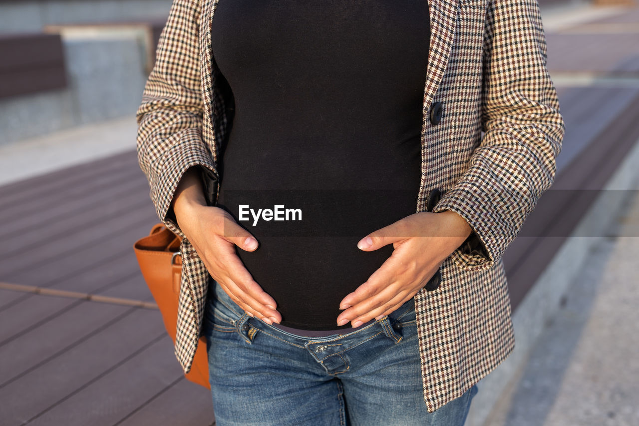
distance from camera to the brown leather bag?
1.28 metres.
